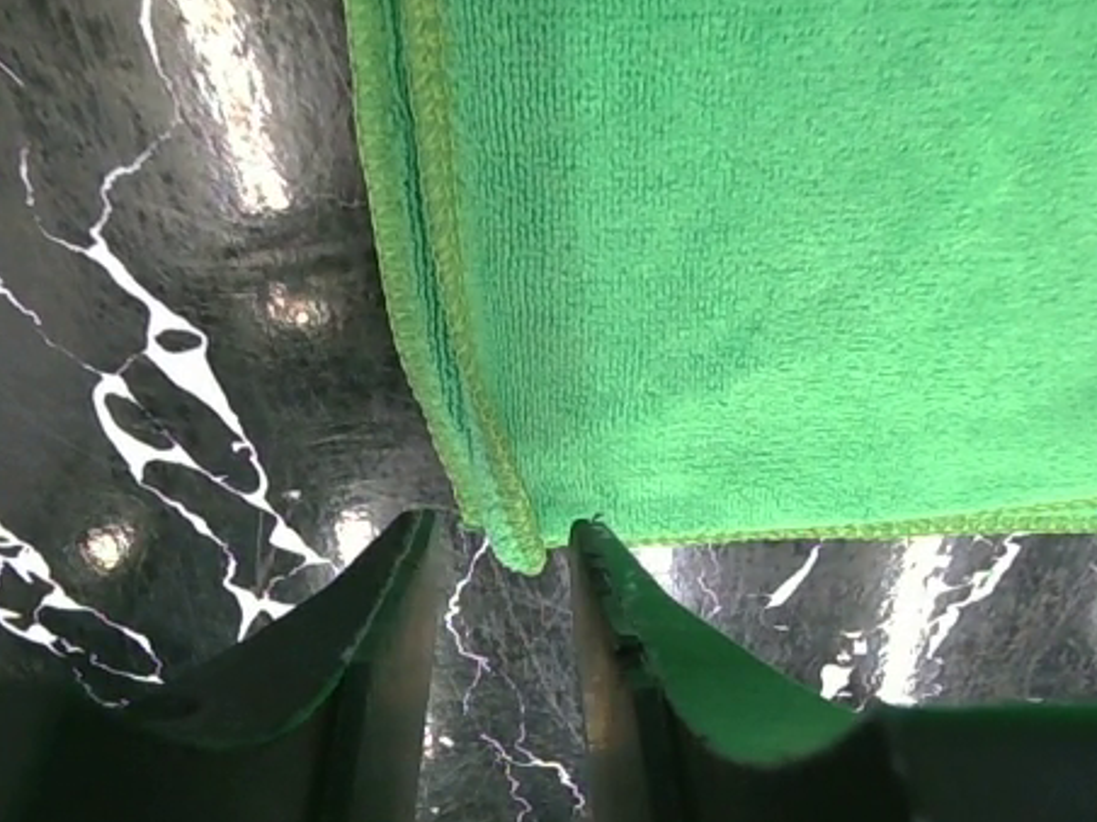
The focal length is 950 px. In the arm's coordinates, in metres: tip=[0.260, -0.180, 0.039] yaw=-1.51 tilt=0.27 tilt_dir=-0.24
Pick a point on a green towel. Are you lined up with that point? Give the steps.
Green towel: pixel (828, 175)
Going straight down, the gripper lands at: (494, 456)
Error right in the picture ≈ 0.049 m
Error up in the picture ≈ 0.052 m
Picture right, in the arm's axes = (cos(yaw), sin(yaw)) = (cos(-1.51), sin(-1.51)) = (0.061, -0.998)
Picture up, in the arm's axes = (-sin(yaw), cos(yaw)) = (0.998, 0.061)
Move = error right × picture right + error up × picture up = 0.049 × (0.061, -0.998) + 0.052 × (0.998, 0.061) = (0.055, -0.046) m
Target = tip + move = (0.260, -0.180) + (0.055, -0.046) = (0.315, -0.226) m
Distance to move = √(0.055² + (-0.046)²) = 0.072 m
Lined up (within 0.02 m)? 0.072 ≥ 0.02, so no
